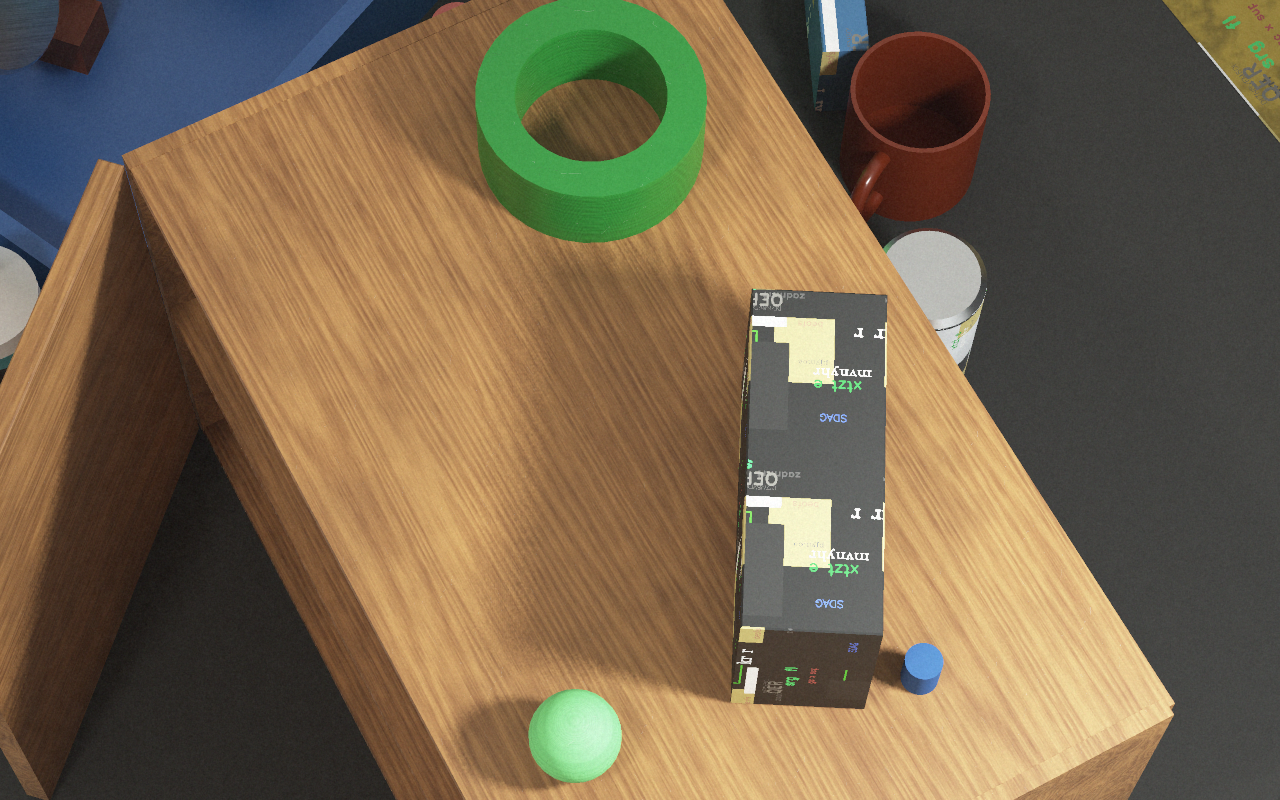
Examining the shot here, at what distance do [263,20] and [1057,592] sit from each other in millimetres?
751

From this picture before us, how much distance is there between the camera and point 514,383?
1.47 meters

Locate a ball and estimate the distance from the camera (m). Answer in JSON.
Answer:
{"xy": [575, 736], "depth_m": 1.348}

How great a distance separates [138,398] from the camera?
1660mm

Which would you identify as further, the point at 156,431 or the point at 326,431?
the point at 156,431

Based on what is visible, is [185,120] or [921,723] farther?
[185,120]

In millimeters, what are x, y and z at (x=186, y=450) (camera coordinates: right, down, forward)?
(-272, 30, 1794)

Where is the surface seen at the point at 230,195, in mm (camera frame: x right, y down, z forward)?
(-207, -103, 1509)

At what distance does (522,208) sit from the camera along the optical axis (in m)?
1.49

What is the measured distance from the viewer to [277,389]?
57.63 inches

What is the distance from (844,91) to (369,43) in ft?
0.99

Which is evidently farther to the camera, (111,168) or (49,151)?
(49,151)

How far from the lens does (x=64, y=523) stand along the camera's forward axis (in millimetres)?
1586

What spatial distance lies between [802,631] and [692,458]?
0.17 m

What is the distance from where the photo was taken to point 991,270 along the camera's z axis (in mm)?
1866

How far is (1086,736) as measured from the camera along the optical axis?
4.578 feet

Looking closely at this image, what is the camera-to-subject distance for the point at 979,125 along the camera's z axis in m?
1.81

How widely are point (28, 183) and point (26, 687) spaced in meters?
0.41

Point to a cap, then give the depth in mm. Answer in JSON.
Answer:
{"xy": [921, 668], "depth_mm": 1385}
